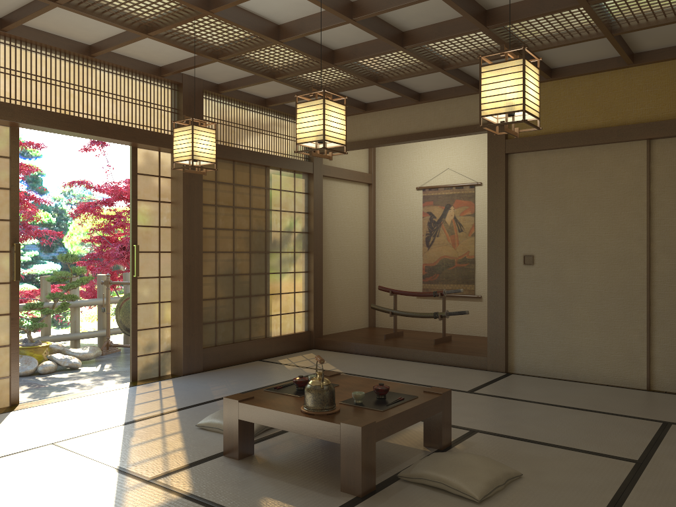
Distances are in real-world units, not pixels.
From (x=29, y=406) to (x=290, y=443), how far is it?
2.35 meters

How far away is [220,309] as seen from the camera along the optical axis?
6307 mm

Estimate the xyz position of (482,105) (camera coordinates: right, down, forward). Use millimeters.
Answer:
(693, -709, 2799)

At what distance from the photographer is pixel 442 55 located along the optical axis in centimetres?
528

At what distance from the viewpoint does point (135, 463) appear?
336cm

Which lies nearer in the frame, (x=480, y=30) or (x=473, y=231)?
(x=480, y=30)

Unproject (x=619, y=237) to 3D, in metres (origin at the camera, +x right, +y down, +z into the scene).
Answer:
(2.58, -0.14, 5.36)

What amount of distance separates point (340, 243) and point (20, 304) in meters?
4.08

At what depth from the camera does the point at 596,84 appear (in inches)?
216

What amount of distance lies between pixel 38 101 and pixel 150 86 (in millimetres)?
1123

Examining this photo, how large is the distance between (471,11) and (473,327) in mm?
4480

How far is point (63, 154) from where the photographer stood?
11.1m

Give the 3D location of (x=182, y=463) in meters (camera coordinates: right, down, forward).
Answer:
(-0.89, 1.21, 3.37)

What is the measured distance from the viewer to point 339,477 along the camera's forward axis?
10.3ft

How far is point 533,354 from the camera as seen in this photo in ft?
19.1

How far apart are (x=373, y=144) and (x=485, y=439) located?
4.03 meters

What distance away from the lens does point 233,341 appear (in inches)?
254

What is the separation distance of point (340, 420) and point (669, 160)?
3955 mm

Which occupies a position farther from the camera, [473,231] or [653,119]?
[473,231]

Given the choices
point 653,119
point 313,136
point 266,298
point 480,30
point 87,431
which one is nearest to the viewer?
point 313,136

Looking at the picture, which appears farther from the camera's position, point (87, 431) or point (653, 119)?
point (653, 119)

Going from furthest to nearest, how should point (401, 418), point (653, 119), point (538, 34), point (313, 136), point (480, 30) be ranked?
1. point (653, 119)
2. point (538, 34)
3. point (480, 30)
4. point (313, 136)
5. point (401, 418)

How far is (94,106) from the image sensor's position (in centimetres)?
514
